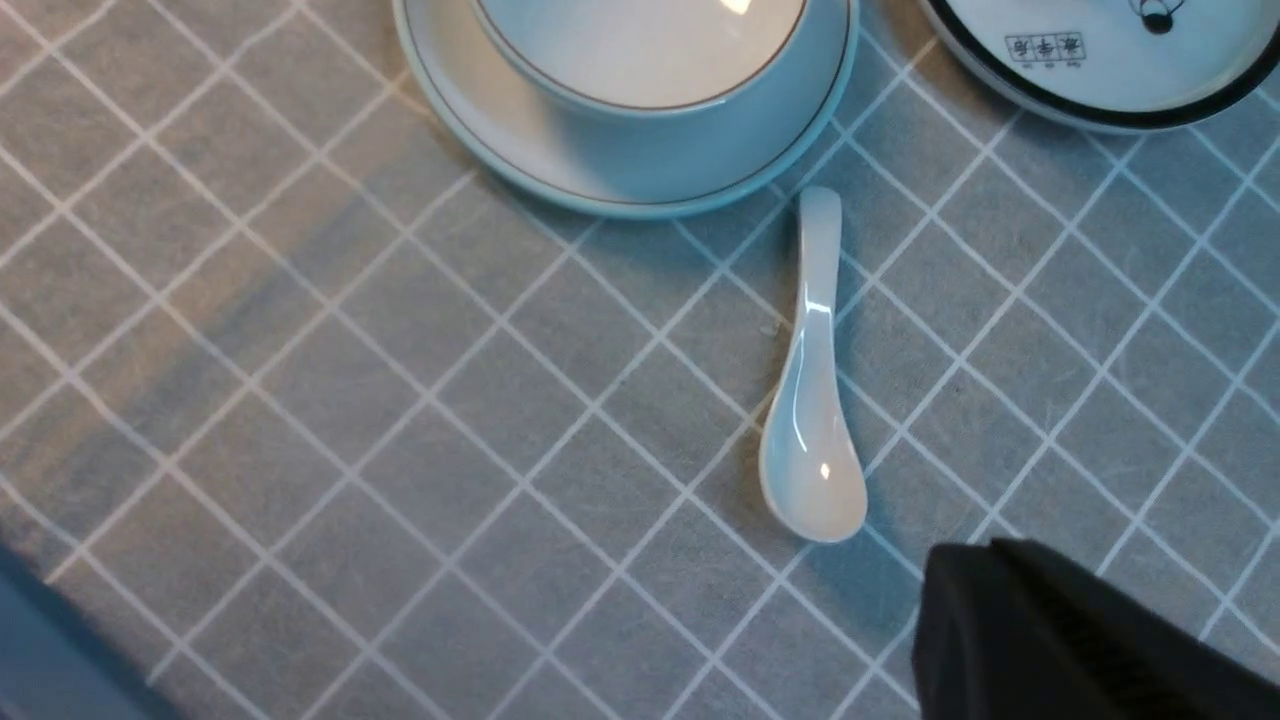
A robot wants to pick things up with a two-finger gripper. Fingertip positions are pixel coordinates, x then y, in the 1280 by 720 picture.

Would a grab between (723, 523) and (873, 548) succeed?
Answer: No

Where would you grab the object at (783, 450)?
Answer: [[749, 357], [859, 364]]

